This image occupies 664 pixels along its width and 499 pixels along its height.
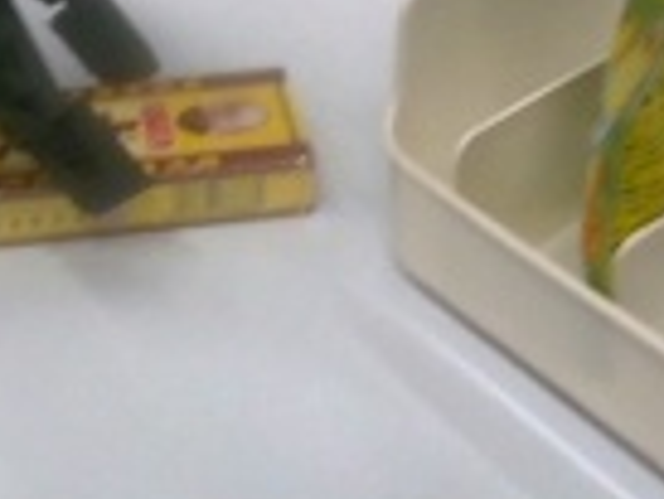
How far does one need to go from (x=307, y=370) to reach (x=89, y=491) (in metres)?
0.07

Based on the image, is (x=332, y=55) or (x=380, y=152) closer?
(x=380, y=152)

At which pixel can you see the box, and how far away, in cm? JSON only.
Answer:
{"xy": [201, 147], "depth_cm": 35.5}

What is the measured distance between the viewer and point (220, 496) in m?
0.28

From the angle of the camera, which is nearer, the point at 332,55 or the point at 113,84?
the point at 113,84

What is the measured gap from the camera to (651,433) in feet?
0.92

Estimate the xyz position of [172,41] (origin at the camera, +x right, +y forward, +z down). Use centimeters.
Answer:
(-7.0, 45.0, -9.1)

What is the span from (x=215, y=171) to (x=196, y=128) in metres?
0.02

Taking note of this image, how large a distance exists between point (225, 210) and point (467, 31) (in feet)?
0.33

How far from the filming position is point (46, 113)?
294mm

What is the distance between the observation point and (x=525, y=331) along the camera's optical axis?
0.30 meters

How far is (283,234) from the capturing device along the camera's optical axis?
361mm

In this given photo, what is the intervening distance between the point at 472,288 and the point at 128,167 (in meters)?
0.11

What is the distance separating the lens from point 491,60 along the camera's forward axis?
33.9 cm

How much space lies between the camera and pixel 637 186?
0.27 metres

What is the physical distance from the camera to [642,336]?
0.860ft

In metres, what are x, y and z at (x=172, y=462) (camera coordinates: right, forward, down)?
(-0.044, 0.290, 0.058)
